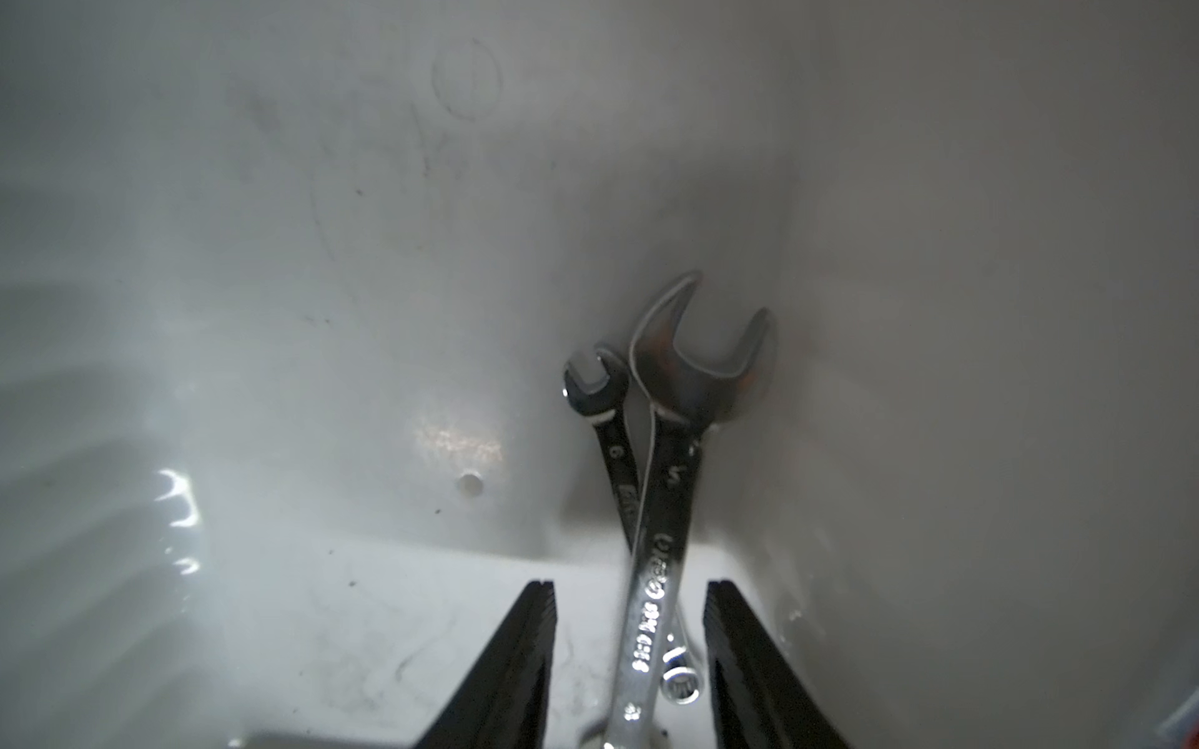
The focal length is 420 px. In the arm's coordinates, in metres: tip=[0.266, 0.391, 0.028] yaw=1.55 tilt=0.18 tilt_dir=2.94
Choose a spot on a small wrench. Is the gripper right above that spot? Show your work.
Small wrench: pixel (594, 388)
Going straight down, the gripper lands at: (606, 572)
Gap right in the image ≈ -0.003 m
Gap up in the image ≈ 0.046 m
Image right, in the arm's axes = (cos(yaw), sin(yaw)) = (cos(1.55), sin(1.55)) = (0.021, 1.000)
Image up, in the arm's axes = (-sin(yaw), cos(yaw)) = (-1.000, 0.021)
Move = gap right × image right + gap up × image up = -0.003 × (0.021, 1.000) + 0.046 × (-1.000, 0.021) = (-0.046, -0.002) m
Goal = tip + move = (0.266, 0.391) + (-0.046, -0.002) = (0.220, 0.389) m
Length of the move = √((-0.046)² + (-0.002)²) = 0.046 m
Lined up (within 0.02 m)? 0.046 ≥ 0.02, so no
